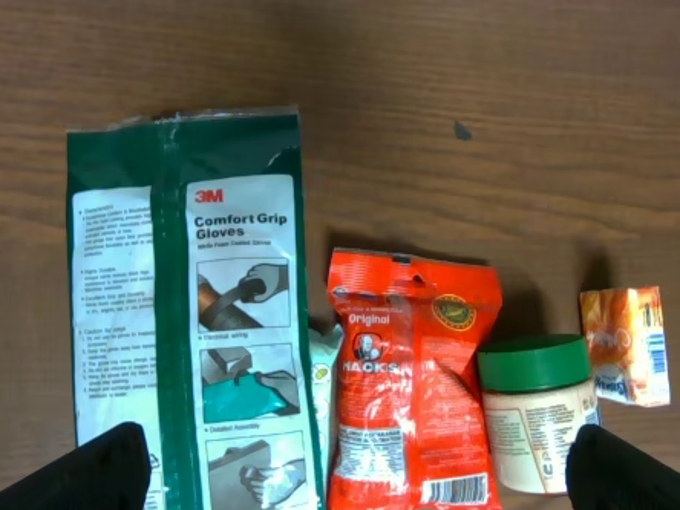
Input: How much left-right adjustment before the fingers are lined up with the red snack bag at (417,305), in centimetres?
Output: Estimate: 4cm to the right.
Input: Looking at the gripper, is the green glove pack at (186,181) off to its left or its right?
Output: From what I can see, left.
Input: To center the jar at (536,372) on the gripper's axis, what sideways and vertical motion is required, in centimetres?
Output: Move 10cm to the right and 10cm down.
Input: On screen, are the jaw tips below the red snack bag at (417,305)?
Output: Yes.
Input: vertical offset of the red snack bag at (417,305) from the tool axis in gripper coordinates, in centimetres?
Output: The gripper should go 8cm down.
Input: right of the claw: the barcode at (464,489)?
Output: Yes.
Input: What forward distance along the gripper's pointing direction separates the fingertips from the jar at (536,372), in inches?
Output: 6in along the approach axis.
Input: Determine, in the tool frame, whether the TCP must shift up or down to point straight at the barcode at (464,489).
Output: It's down.
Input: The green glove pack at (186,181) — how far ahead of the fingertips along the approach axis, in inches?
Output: 8in forward.
